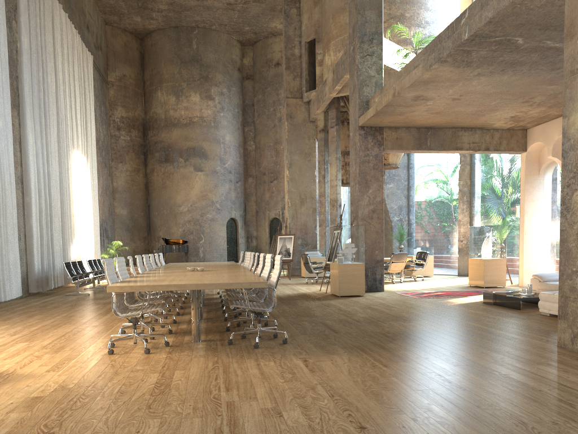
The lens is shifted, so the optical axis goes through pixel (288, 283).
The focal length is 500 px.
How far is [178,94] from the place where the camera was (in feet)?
77.7

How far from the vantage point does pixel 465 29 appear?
21.8ft

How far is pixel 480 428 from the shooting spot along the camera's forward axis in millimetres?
2999

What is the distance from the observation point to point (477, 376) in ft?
13.7

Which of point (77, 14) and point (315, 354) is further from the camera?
point (77, 14)

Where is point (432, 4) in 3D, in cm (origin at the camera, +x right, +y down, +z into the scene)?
(415, -810, 1440)

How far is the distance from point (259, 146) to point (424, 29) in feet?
41.5

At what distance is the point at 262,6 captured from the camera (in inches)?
852

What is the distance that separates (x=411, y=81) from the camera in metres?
8.43

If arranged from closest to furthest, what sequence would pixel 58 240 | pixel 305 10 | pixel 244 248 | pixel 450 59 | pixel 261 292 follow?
pixel 261 292 < pixel 450 59 < pixel 58 240 < pixel 305 10 < pixel 244 248

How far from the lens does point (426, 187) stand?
36523mm

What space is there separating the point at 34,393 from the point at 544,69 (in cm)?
842

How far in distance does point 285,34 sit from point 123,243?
1226cm

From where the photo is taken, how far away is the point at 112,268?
5570mm

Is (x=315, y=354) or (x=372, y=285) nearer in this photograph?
(x=315, y=354)

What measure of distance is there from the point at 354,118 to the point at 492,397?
9.43m

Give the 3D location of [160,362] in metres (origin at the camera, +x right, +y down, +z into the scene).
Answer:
(-1.27, 0.77, 4.90)

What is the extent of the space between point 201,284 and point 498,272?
9.43 metres

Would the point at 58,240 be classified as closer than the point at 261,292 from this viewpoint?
No

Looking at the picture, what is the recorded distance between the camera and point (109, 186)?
898 inches

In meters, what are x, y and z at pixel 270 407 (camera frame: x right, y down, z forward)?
(-0.13, 0.86, 3.46)

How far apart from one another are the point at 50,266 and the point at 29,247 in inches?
47.2

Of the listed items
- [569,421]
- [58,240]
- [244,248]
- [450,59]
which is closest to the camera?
[569,421]
